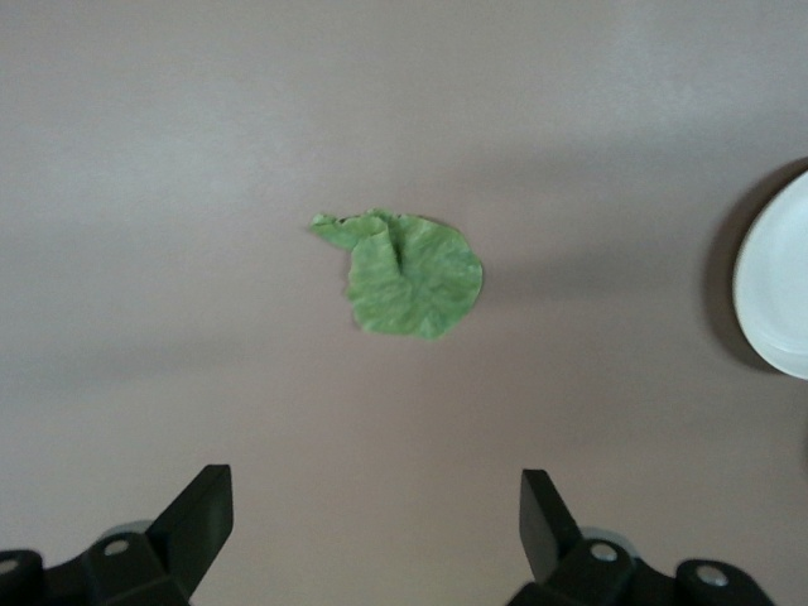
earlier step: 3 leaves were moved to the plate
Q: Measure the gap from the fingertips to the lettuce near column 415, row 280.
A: 26.6 cm
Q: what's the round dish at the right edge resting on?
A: it's resting on the plain greyish surface.
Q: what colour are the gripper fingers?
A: black
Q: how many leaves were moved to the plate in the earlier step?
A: 3 leaves
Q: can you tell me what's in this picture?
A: a green leafy piece lies on a plain greyish-beige surface, with part of a white dish at the right and two dark gripper fingers at the bottom.
